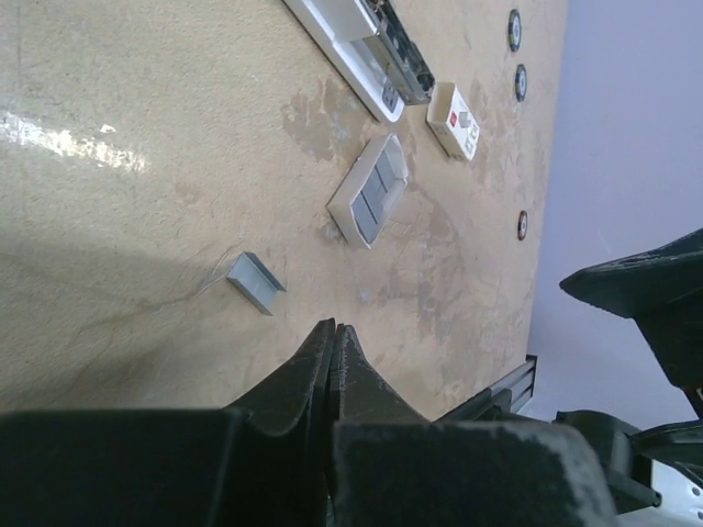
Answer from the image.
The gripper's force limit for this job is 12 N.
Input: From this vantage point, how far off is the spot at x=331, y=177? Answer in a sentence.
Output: The camera is 0.208 m from the spot at x=331, y=177.
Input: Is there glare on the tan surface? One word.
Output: Yes
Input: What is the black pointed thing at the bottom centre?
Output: It looks like the robot gripper's fingers.
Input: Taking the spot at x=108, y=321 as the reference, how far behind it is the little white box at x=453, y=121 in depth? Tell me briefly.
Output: About 0.161 m further away.
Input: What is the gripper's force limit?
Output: The gripper's force limit is 12 N.
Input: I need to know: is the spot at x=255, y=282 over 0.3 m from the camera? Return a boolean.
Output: False
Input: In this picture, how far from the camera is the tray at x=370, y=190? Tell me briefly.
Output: Around 0.221 m.
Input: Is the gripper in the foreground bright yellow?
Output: No, the gripper in the foreground is black.
